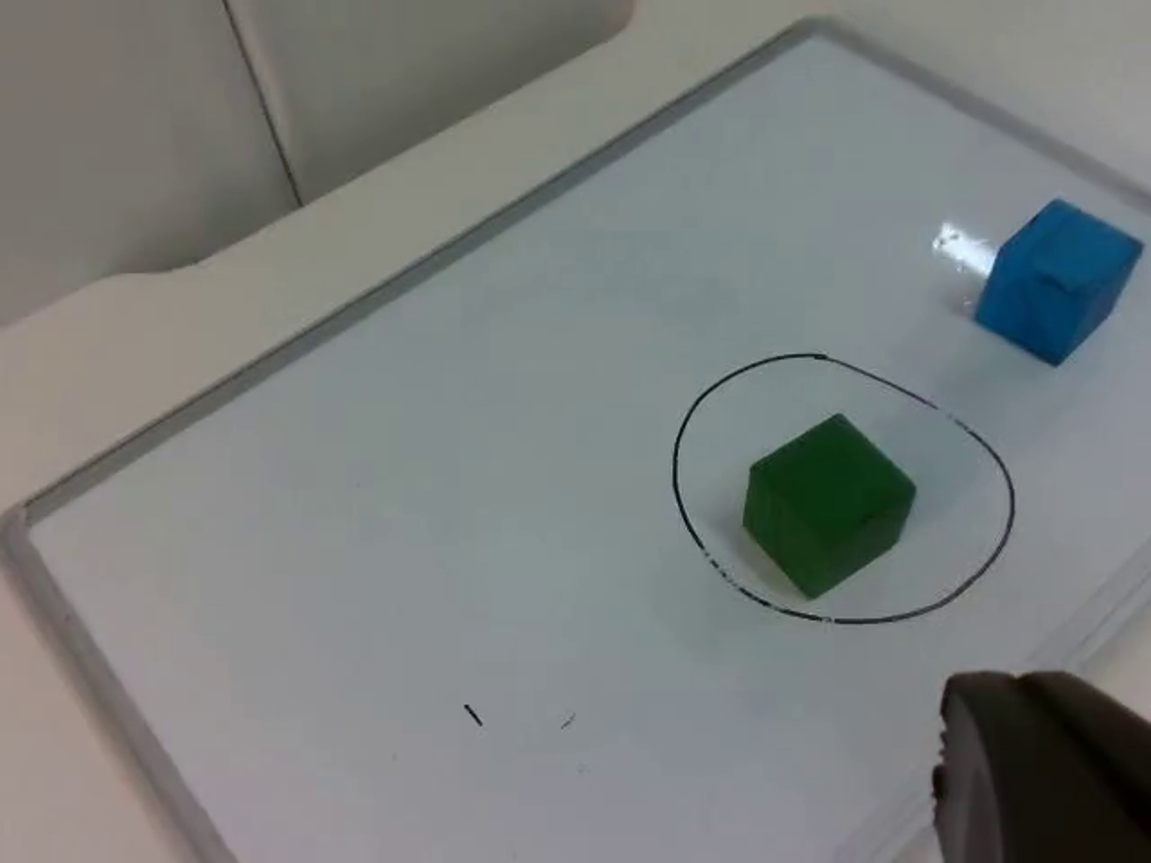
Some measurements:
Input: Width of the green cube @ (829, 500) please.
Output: 0.069 metres
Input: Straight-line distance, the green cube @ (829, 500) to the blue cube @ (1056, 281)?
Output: 0.170 metres
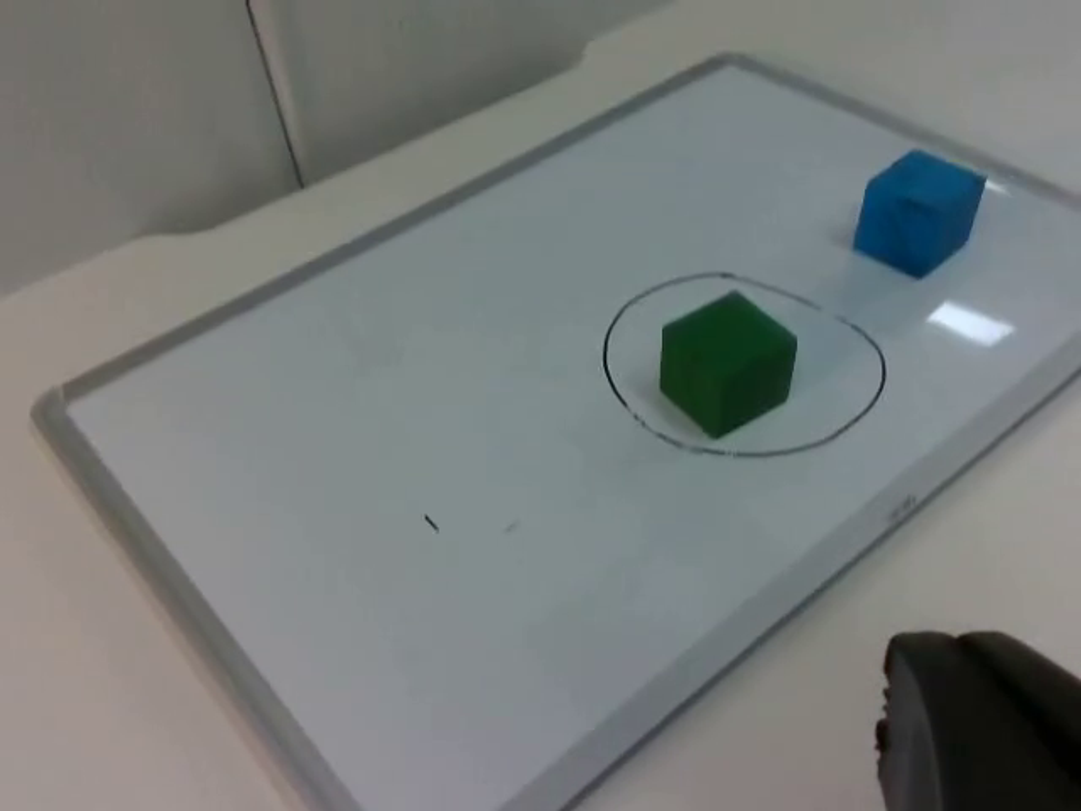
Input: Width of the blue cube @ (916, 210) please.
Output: 0.070 metres
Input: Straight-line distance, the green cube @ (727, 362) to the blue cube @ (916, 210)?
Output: 0.178 metres
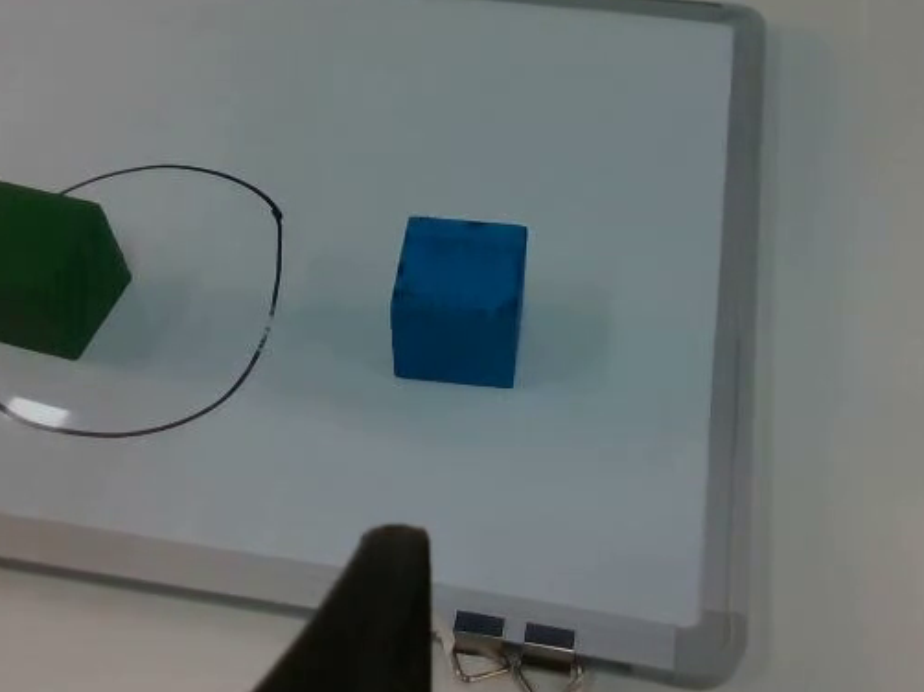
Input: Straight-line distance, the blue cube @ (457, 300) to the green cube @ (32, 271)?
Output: 0.170 metres
